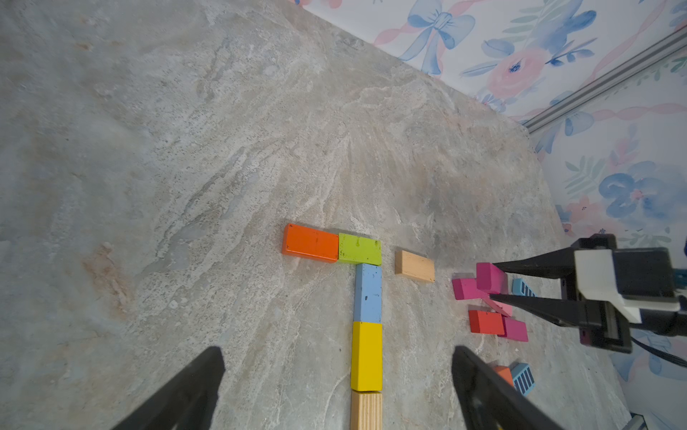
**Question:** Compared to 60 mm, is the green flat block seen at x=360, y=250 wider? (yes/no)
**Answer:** No.

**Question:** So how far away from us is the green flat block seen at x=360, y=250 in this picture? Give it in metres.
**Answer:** 0.283

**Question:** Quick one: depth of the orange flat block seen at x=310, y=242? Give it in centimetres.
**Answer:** 25.7

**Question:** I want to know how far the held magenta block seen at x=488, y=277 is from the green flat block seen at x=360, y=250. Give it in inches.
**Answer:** 5.8

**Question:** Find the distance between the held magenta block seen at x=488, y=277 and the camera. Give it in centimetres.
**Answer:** 27.2

